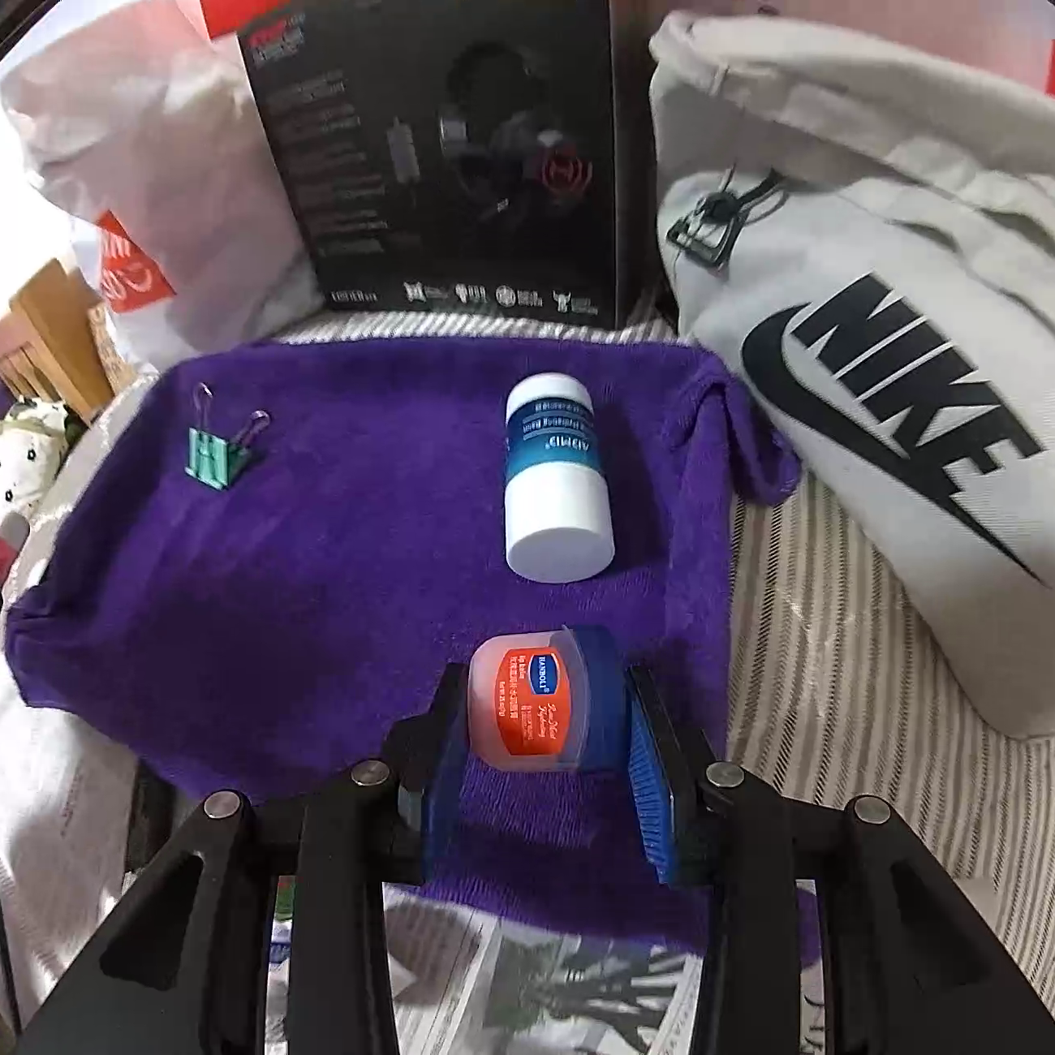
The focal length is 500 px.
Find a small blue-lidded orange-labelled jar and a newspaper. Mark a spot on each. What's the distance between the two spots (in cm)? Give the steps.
Small blue-lidded orange-labelled jar: pixel (548, 697), depth ≈ 10.4 cm
Newspaper: pixel (467, 958), depth ≈ 11.7 cm
Gap in the image plane ≈ 9.9 cm
Depth gap = 11.7 − 10.4 = 1.3 cm
Total distance = √(gap in the image plane² + depth gap²) = √(9.9² + 1.3²) = 10.0 cm
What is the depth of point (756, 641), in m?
0.167
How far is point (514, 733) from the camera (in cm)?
10.3
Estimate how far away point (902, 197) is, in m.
0.111
